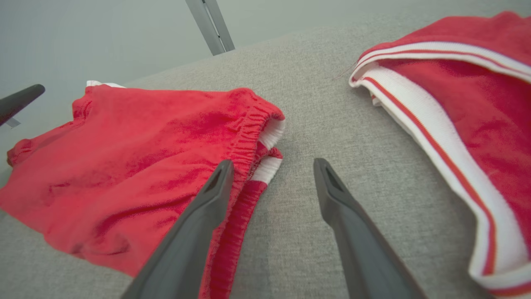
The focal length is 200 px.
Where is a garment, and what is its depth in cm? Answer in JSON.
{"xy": [111, 173], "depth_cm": 14.9}
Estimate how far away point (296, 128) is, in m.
0.155
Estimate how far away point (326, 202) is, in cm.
8.5
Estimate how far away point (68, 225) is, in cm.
13.3
